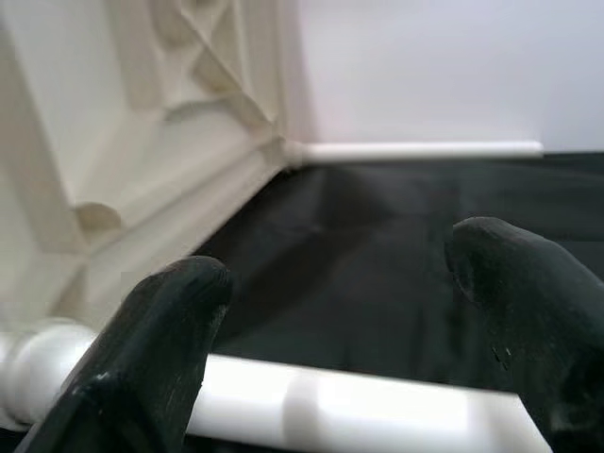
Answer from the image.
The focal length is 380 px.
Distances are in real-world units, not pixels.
Going straight from point (x=507, y=255) to point (x=563, y=275) covers 1.2 centimeters.
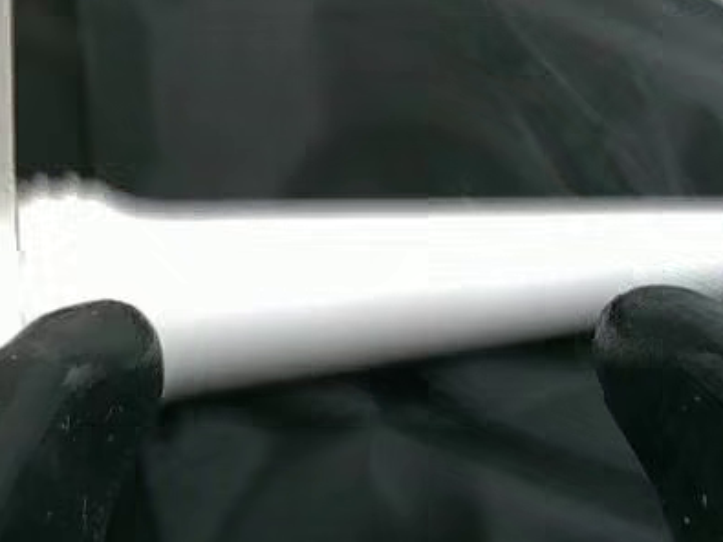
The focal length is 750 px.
Going straight from point (x=641, y=77) to point (x=709, y=487) covers 29.4 centimeters.
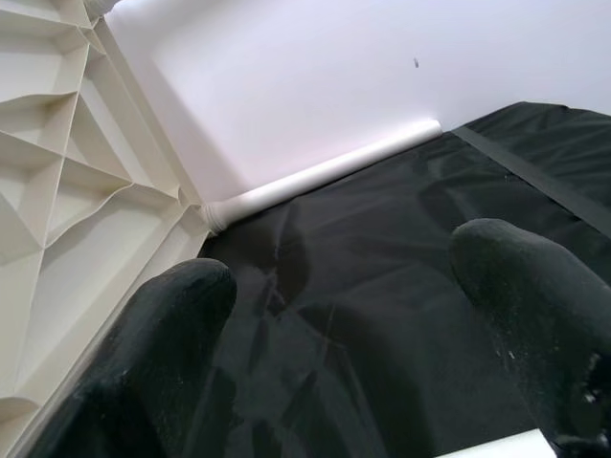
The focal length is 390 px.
Going straight from point (x=152, y=61) to point (x=357, y=141) covers 31.7 centimeters.
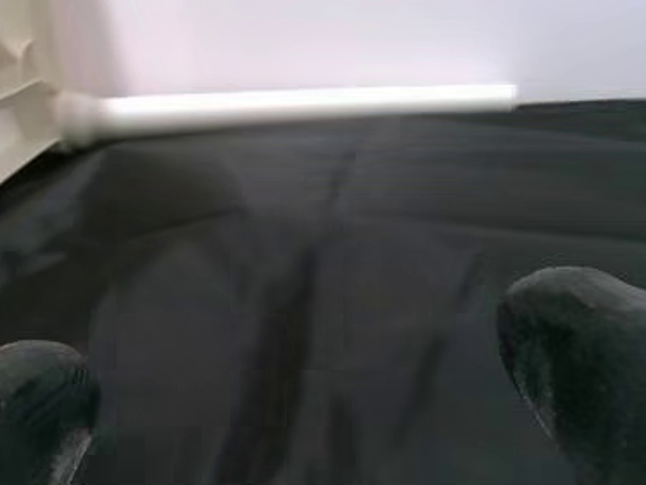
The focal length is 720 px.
Going straight from point (x=602, y=117) to point (x=285, y=289) covers 36.5 centimeters.
